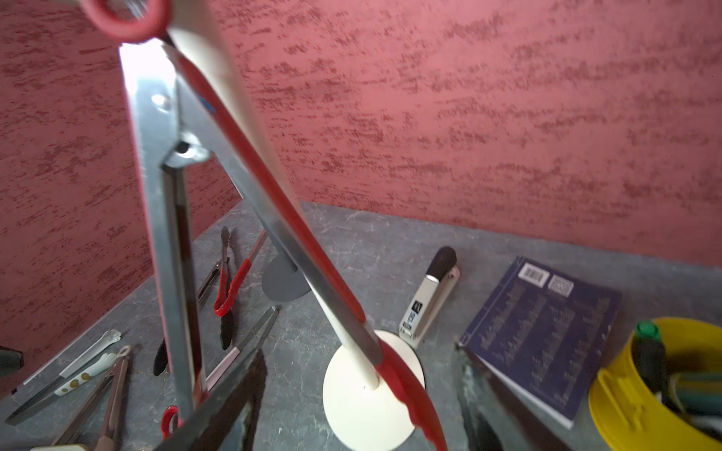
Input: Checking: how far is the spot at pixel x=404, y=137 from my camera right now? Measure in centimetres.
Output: 46.6cm.
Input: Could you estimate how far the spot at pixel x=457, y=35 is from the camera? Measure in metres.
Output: The camera is 0.333m from the spot at pixel x=457, y=35.
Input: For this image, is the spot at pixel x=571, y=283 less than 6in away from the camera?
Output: No
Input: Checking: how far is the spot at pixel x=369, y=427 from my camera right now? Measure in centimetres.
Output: Estimated at 31.3cm.
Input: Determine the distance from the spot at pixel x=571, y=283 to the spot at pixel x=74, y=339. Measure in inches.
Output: It comes to 39.2in.
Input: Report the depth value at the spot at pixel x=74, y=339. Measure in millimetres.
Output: The camera is 579mm from the spot at pixel x=74, y=339.
